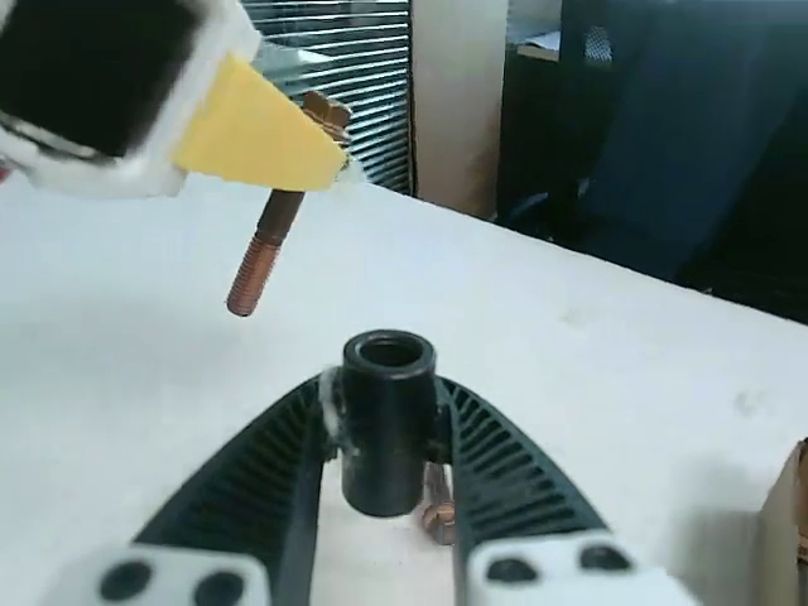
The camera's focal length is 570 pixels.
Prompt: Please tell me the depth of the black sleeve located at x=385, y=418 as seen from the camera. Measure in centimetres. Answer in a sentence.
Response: Measured from the camera, the black sleeve located at x=385, y=418 is 11.4 cm away.

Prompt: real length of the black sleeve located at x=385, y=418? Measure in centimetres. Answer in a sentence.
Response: End to end, the black sleeve located at x=385, y=418 spans about 4.1 cm.

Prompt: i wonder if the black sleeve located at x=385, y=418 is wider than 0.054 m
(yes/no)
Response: no

